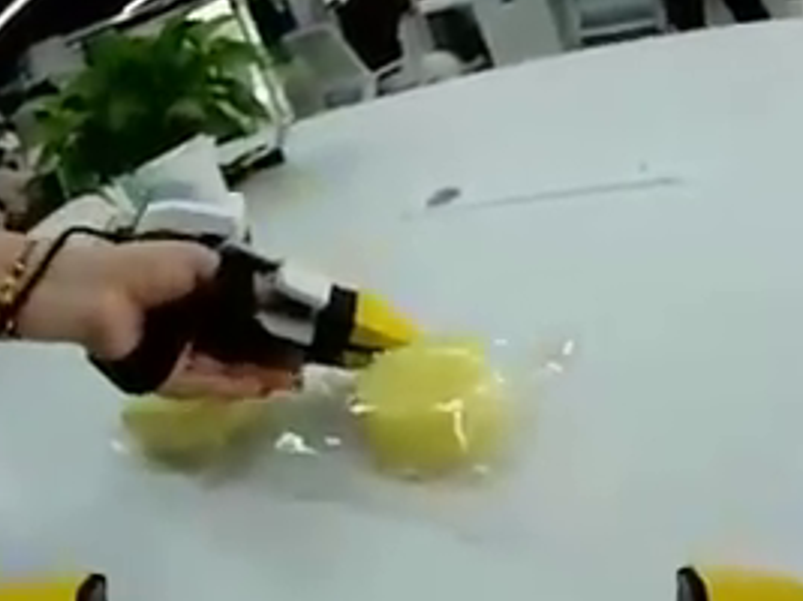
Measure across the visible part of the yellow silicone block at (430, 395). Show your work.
Real span ≈ 7.5 cm
Edge pixels: (417, 343), (449, 471)
Span in pixels = √((449 - 417)² + (471 - 343)²) = 132 px
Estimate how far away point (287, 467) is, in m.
0.375
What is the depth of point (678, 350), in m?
0.331
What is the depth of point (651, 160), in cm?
55.2
